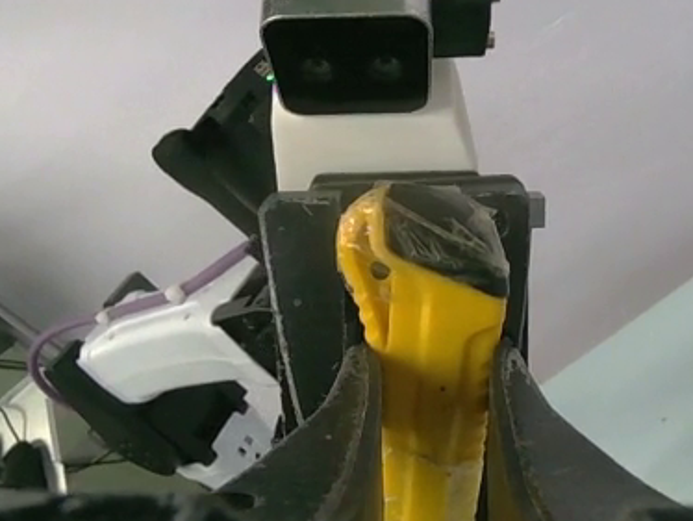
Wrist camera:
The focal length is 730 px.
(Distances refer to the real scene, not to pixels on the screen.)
d(point [247, 188], point [310, 17])	11.3 centimetres
point [655, 429] vs point [156, 119] nearer	point [655, 429]
camera range to point [310, 17]	18.5 centimetres
extra camera distance point [247, 188] compared to point [332, 60]	9.0 centimetres
